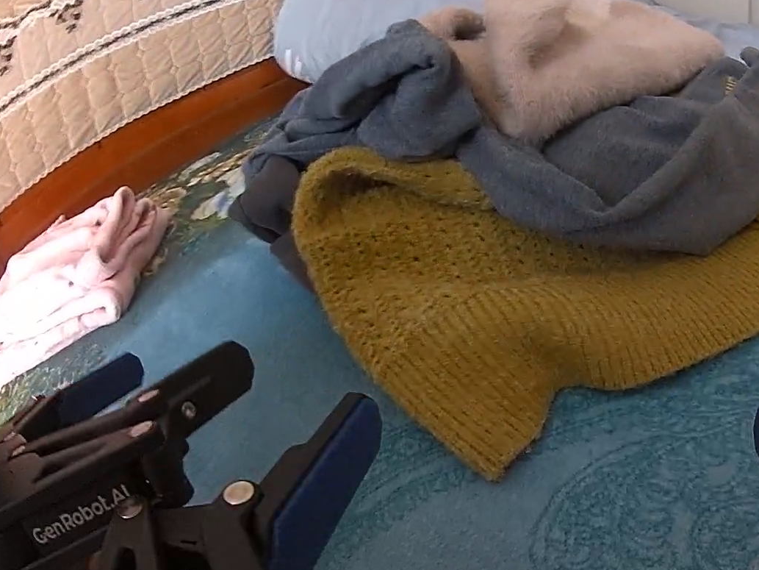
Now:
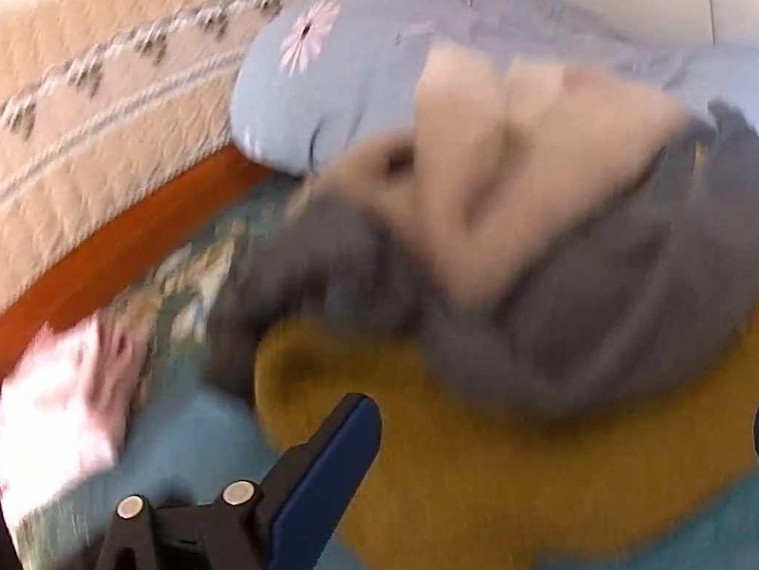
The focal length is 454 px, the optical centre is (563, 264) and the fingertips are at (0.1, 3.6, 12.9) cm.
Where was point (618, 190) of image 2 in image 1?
[657, 87]
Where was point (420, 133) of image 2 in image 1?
[489, 3]
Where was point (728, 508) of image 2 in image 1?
[750, 355]
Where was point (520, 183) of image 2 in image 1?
[576, 54]
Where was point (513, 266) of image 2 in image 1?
[568, 107]
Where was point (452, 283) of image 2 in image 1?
[512, 107]
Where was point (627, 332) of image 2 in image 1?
[660, 180]
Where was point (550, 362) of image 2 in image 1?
[591, 192]
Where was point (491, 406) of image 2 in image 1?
[532, 217]
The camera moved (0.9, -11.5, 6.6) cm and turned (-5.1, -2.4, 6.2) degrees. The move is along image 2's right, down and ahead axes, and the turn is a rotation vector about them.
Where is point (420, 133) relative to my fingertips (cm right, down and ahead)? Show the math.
Match in image 1: (489, 3)
Lens distortion: too large to triangulate
Depth by eye ≈ 25.4 cm
Right of the camera ≈ -8.6 cm
Down from the camera ≈ -7.8 cm
From the fingertips = (right, down, depth) − fingertips = (-8.6, -7.8, 25.4) − (0.1, 3.6, 12.9) = (-8.7, -11.4, 12.5) cm
Would closing now pinch that exact spot? no
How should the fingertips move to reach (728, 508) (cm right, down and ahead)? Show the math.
Match in image 1: (750, 355)
Lens distortion: too large to triangulate
Depth by eye ≈ 19.0 cm
Right of the camera ≈ 8.2 cm
Down from the camera ≈ 12.1 cm
From the fingertips = (right, down, depth) − fingertips = (8.2, 12.1, 19.0) − (0.1, 3.6, 12.9) = (8.1, 8.5, 6.1) cm
Would closing now pinch that exact spot? no
